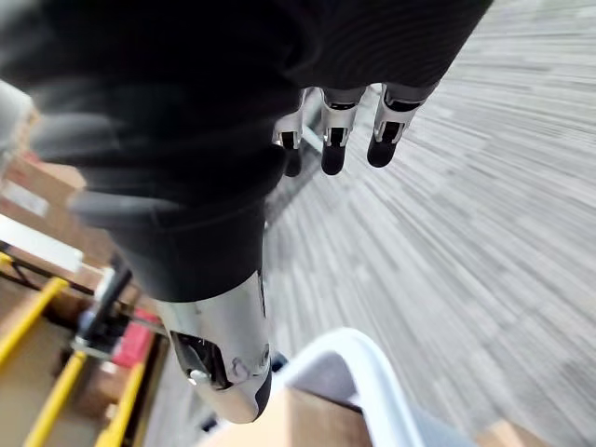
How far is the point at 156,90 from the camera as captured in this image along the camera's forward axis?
1.74 inches

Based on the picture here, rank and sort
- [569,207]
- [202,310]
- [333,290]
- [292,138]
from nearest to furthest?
[202,310] → [292,138] → [569,207] → [333,290]

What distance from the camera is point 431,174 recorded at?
3.301 feet

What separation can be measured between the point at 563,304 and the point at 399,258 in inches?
17.29

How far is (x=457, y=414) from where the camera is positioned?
58.7 centimetres

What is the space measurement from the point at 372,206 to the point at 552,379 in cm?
81.6

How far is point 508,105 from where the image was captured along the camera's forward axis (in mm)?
882

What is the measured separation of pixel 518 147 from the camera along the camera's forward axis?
0.789m

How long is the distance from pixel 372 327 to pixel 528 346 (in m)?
0.409

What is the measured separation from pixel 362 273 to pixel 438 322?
0.353 m

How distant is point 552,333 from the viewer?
526mm

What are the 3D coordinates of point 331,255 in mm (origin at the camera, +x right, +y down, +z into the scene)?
(184, 102, 1282)

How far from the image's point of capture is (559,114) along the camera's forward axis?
740 mm

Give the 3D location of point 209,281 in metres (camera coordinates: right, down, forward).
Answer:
(-0.018, 0.011, 0.062)

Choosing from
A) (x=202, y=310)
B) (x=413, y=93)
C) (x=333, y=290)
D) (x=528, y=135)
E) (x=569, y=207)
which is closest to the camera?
(x=202, y=310)

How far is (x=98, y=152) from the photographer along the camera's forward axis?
48 mm

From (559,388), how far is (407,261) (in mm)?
473

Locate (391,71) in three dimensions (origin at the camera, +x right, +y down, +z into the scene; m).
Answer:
(0.026, -0.041, 0.071)

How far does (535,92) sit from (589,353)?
75.4 cm

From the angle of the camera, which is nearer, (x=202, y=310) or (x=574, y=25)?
(x=202, y=310)

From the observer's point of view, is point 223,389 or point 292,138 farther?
point 292,138

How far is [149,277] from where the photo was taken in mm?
60

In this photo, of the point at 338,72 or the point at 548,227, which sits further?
the point at 548,227
